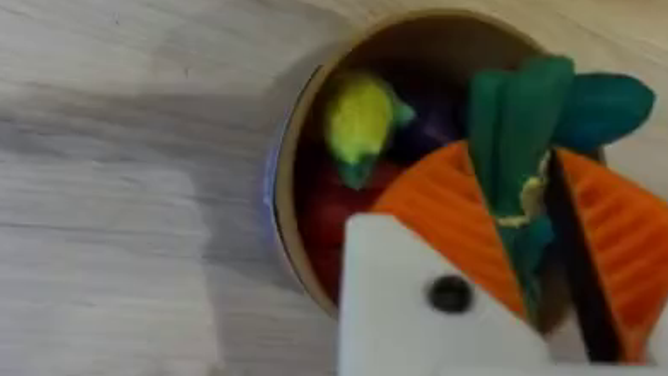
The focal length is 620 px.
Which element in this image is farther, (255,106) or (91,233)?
(255,106)

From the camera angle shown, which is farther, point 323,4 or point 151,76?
point 323,4

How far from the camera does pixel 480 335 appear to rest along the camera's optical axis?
10.4 cm

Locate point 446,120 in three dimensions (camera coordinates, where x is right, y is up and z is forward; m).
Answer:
(0.053, 0.031, 0.286)

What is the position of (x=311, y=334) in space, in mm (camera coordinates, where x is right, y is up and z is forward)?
(-11, -72, 315)

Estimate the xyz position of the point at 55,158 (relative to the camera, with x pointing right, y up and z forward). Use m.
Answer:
(-0.122, 0.014, 0.280)

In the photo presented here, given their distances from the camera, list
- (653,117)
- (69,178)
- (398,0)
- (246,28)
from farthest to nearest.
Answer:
(653,117) → (398,0) → (246,28) → (69,178)

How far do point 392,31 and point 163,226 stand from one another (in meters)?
0.141

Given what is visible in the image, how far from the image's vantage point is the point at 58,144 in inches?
11.03

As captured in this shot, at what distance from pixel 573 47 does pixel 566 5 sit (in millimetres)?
26

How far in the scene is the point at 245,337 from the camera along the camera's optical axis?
0.999ft

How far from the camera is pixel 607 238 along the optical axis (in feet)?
0.442

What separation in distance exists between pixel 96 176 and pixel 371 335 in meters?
0.214

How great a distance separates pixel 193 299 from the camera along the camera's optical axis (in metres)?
0.297

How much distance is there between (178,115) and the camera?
0.974 feet

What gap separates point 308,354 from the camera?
0.314 m

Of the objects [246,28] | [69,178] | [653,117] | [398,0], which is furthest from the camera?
[653,117]

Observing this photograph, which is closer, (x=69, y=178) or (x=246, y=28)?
(x=69, y=178)

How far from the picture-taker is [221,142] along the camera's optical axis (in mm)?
303

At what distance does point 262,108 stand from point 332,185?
80 millimetres

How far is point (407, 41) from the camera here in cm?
25.5

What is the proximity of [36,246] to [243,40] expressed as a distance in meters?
0.133

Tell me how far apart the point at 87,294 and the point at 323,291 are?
0.115 metres
